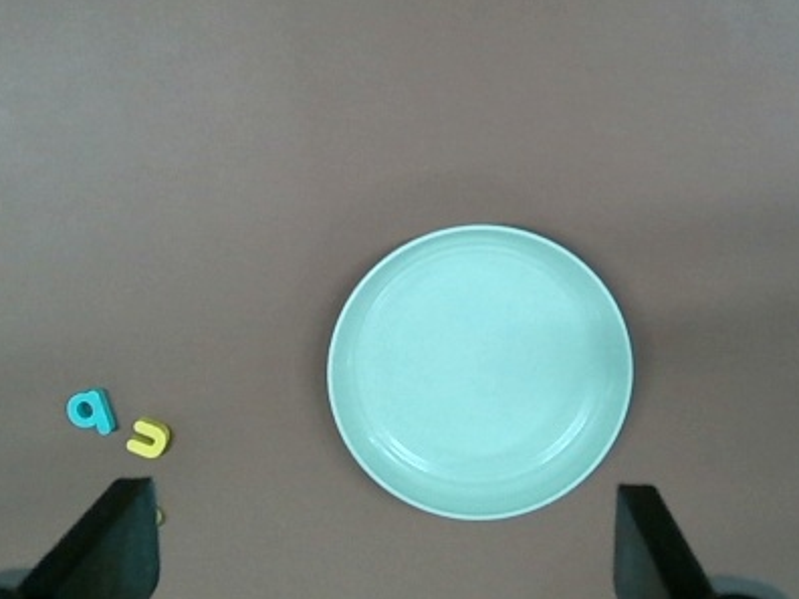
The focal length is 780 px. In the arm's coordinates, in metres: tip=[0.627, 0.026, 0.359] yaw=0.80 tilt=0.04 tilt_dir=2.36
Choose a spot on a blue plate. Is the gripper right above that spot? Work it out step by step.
Blue plate: at (483, 353)
Going straight down, the gripper lands at: (423, 265)
Error right in the image ≈ 0.039 m
Error up in the image ≈ -0.062 m
Image right, in the arm's axes = (cos(yaw), sin(yaw)) = (cos(0.80), sin(0.80)) = (0.697, 0.717)
Image up, in the arm's axes = (-sin(yaw), cos(yaw)) = (-0.717, 0.697)
Move = error right × image right + error up × image up = 0.039 × (0.697, 0.717) + (-0.062) × (-0.717, 0.697) = (0.072, -0.015) m
New position = tip + move = (0.627, 0.026) + (0.072, -0.015) = (0.699, 0.011) m
Distance to move = √(0.072² + (-0.015)²) = 0.074 m
Lined up (within 0.02 m)? 0.074 ≥ 0.02, so no
